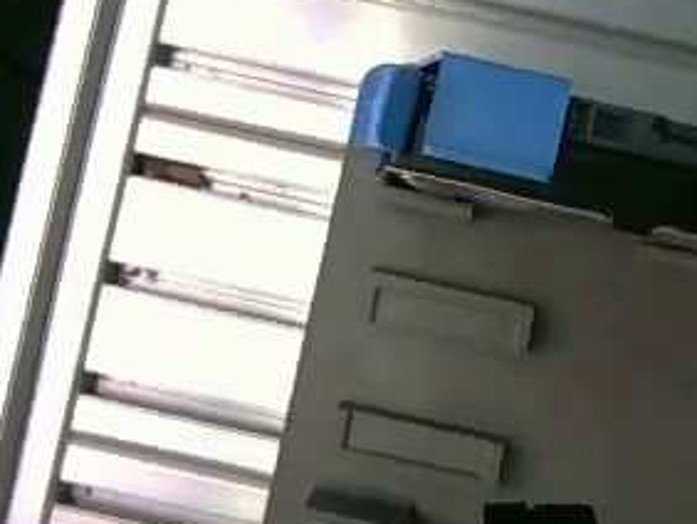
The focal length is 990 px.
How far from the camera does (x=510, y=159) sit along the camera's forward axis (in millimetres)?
186

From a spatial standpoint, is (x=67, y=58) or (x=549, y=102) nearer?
(x=549, y=102)

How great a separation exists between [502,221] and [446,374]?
56mm

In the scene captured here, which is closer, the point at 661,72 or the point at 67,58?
the point at 661,72

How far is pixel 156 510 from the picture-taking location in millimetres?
368

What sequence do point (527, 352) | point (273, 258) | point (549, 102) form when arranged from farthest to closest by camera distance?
point (273, 258) → point (527, 352) → point (549, 102)

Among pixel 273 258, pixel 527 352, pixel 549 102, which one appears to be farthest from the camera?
pixel 273 258

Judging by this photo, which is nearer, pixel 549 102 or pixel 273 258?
pixel 549 102

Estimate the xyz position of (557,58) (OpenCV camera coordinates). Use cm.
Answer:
(7.5, -7.3, 34.1)

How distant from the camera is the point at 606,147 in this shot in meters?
0.188

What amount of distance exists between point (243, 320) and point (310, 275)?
1.12 inches

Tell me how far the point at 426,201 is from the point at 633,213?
0.392 feet

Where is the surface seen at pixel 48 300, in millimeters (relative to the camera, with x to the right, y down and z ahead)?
(-108, 13, 373)

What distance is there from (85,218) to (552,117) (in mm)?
222

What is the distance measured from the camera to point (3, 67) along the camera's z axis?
48.00 inches

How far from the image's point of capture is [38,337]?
14.72 inches

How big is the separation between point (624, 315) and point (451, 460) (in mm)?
77

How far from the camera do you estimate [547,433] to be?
1.110 ft

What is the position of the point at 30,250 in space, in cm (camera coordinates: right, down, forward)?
(-11.2, -0.5, 36.5)

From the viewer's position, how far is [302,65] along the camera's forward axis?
1.155ft

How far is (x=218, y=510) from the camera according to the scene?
0.364m

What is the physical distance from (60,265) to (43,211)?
21 millimetres

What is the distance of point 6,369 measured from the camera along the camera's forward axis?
1.210ft
